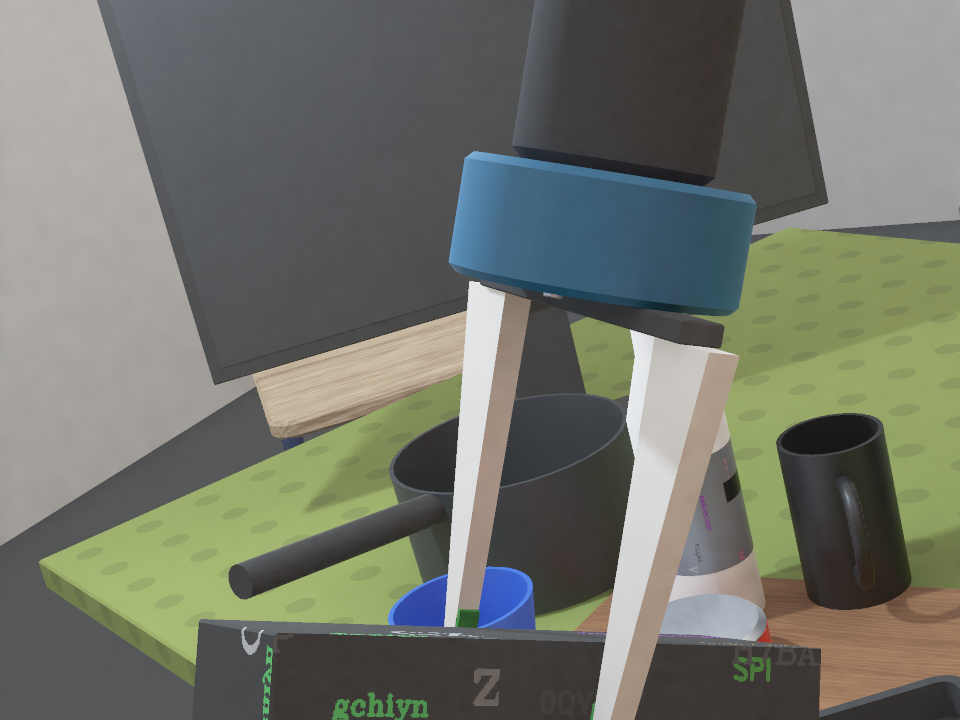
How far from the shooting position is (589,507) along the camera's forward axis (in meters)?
1.18

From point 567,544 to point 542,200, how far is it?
0.76 m

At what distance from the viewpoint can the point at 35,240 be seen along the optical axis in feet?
13.09

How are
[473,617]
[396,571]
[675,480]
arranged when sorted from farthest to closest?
[396,571] → [473,617] → [675,480]

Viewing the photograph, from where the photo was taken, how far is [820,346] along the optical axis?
61.46 inches

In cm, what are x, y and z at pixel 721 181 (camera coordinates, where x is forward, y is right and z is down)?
(140.9, 19.0, -14.1)

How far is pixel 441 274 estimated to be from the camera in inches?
54.36

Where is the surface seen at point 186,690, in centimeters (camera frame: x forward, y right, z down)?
(298.4, -49.0, 55.1)

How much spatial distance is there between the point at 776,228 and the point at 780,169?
11.056 ft

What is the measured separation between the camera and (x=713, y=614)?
3.464 feet

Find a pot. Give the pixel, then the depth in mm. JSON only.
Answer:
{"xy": [530, 518], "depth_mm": 1169}

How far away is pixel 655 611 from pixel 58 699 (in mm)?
2796

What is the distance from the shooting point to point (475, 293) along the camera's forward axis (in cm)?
53.1

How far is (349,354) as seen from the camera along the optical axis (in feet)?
9.72

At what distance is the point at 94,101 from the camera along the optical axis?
4144mm

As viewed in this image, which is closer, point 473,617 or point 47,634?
point 473,617

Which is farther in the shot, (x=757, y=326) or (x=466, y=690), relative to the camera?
(x=757, y=326)

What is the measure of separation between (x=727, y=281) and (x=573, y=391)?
0.98 m
